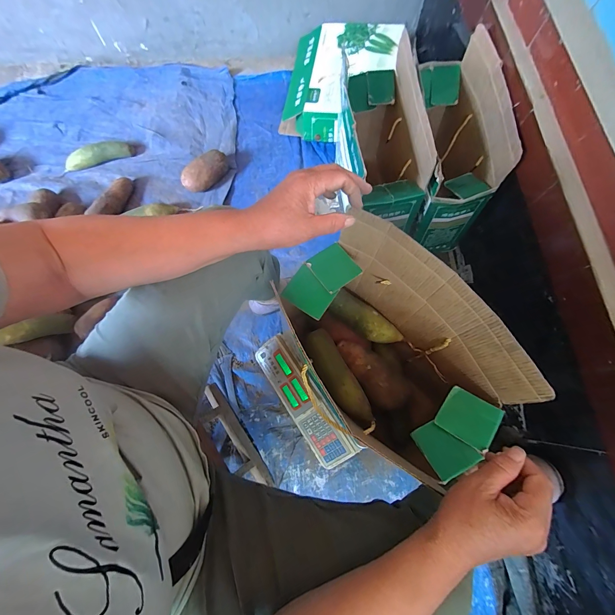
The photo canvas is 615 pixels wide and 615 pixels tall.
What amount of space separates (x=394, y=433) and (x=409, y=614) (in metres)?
0.377

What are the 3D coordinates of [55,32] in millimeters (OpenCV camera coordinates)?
(-768, -836, 918)

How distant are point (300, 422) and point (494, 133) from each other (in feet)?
2.445

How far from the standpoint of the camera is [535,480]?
0.876 feet

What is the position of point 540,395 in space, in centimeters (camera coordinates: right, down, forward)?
(27.2, 10.3, 35.2)

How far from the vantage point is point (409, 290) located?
479 millimetres

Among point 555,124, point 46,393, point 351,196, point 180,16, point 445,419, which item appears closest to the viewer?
point 46,393

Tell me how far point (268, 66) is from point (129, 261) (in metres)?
1.058

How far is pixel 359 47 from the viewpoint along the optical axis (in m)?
0.909

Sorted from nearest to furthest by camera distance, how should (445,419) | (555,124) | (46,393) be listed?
(46,393) → (445,419) → (555,124)

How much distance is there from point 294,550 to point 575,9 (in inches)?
35.49

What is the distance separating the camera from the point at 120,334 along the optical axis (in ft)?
1.229

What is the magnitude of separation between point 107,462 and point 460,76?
94.7 cm

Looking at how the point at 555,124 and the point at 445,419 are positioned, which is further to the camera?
the point at 555,124

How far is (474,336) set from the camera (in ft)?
1.358

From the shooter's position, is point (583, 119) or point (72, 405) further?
point (583, 119)

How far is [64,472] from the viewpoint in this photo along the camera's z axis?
21.7 cm

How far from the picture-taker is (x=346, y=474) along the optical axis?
70.7cm

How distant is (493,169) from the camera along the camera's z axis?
0.624m

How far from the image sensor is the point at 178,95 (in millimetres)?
995

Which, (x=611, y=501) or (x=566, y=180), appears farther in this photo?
(x=611, y=501)

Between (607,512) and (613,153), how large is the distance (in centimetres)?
59.0

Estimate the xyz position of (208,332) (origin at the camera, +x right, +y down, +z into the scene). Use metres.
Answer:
(-0.130, 0.033, 0.397)
